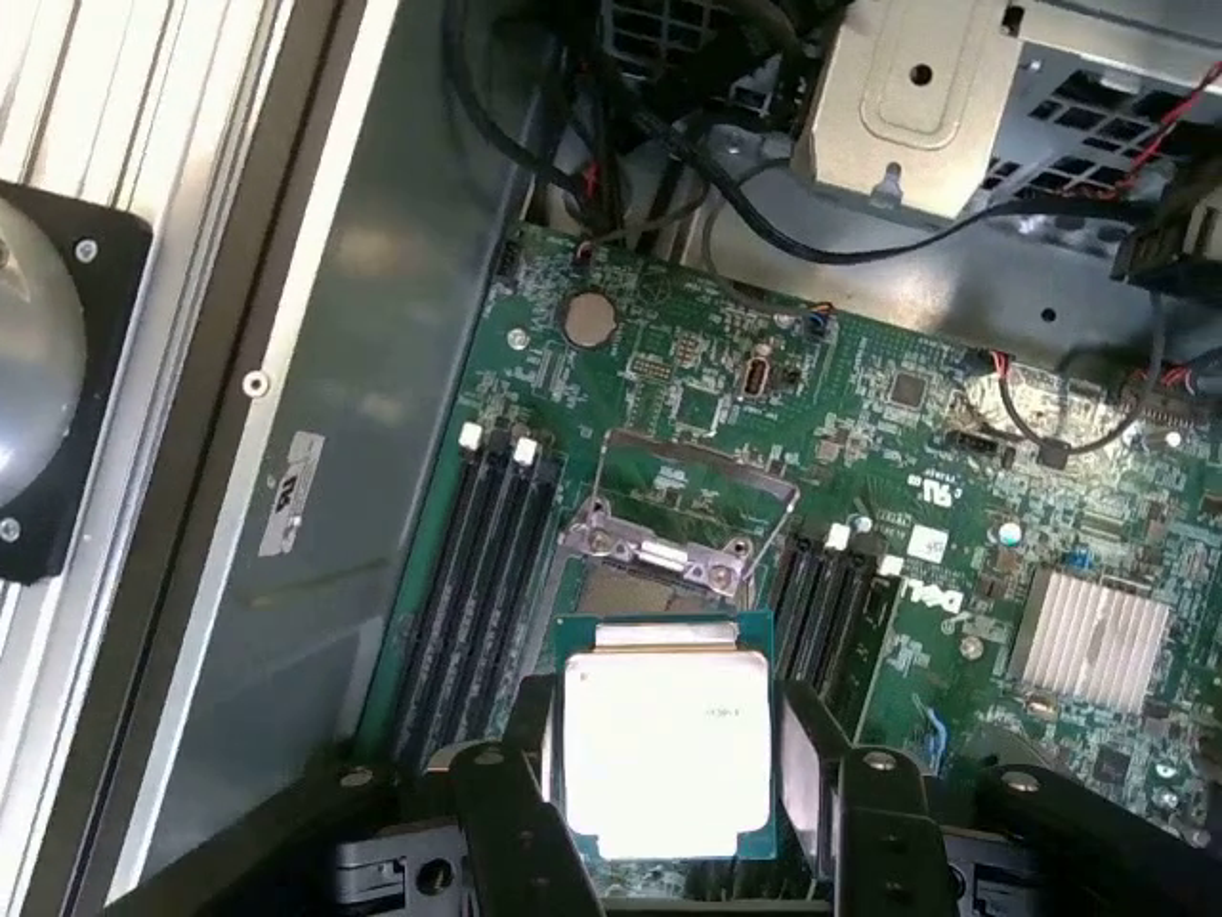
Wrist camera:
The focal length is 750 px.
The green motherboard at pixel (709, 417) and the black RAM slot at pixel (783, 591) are 7.1 cm apart.
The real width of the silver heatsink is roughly 4.8 cm.
